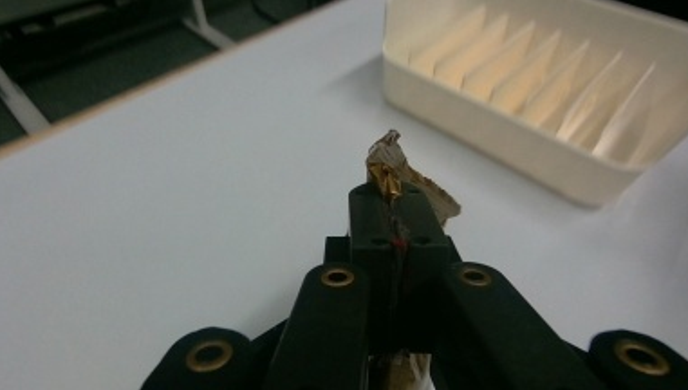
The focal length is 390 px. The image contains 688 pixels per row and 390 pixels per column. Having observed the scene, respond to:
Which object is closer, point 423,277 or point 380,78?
point 423,277

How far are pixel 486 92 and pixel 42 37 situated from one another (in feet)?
6.754

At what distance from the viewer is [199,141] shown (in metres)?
0.336

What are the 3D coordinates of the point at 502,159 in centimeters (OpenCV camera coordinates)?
(12.9, -2.8, 31.7)

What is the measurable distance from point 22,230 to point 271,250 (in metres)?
0.174

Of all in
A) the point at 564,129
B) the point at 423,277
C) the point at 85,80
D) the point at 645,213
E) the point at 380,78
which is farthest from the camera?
the point at 85,80

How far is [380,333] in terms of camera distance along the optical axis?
81mm

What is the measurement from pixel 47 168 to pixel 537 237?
37.7 cm

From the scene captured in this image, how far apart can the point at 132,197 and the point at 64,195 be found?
2.00 inches

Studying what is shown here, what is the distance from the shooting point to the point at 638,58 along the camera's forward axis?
1.055 feet

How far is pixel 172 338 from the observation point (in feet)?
0.732

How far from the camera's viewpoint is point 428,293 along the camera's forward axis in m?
0.078

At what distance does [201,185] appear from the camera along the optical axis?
302mm

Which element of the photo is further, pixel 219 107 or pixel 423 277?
pixel 219 107

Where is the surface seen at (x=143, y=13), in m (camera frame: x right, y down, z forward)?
(-0.949, -0.859, 1.867)

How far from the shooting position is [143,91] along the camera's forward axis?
0.383 m

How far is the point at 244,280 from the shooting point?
0.818 ft

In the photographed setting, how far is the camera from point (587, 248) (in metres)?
0.272

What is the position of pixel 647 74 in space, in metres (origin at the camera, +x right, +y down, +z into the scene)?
(0.237, -0.094, 0.304)

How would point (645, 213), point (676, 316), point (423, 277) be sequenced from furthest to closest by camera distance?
point (645, 213) > point (676, 316) > point (423, 277)

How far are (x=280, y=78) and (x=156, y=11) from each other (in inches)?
73.51

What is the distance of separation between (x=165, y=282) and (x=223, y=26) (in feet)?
5.995

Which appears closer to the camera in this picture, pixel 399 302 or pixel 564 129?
pixel 399 302
